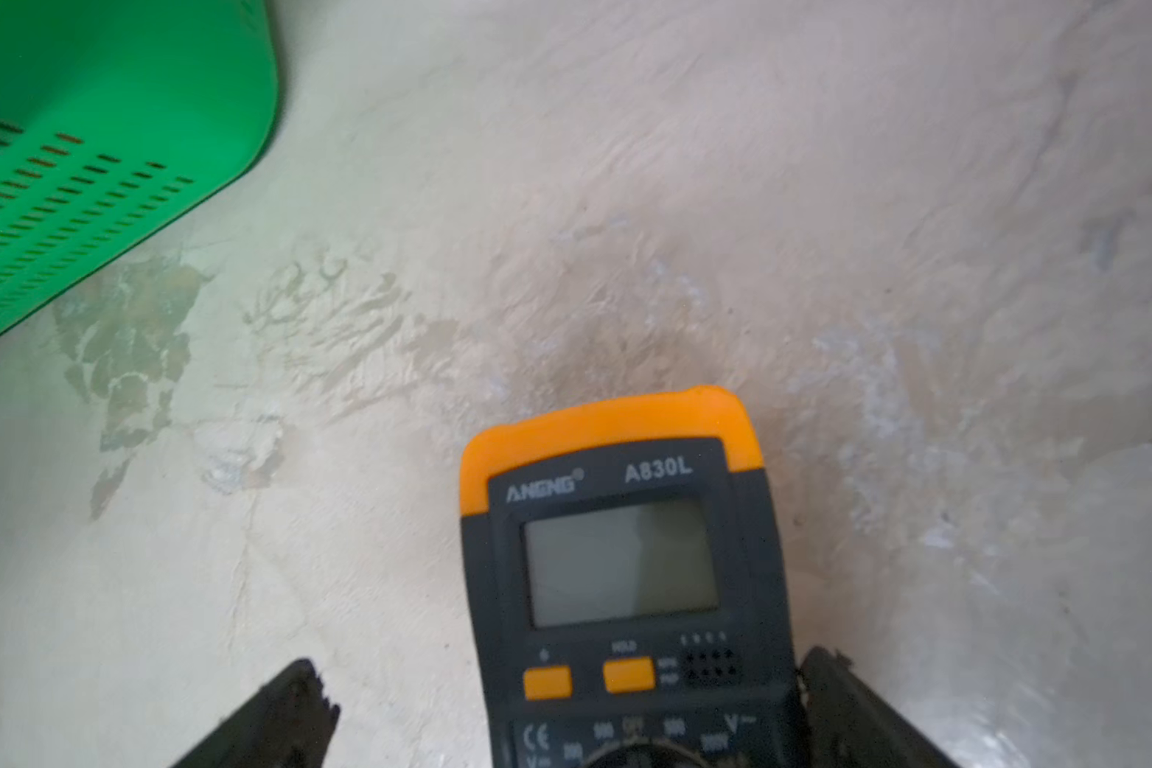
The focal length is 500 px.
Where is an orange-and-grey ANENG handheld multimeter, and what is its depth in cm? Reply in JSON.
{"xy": [622, 552], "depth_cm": 9.9}
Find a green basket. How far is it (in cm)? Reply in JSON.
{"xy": [71, 97], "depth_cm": 13.9}
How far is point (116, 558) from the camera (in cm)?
22.1
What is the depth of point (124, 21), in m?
0.138
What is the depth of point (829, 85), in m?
0.130
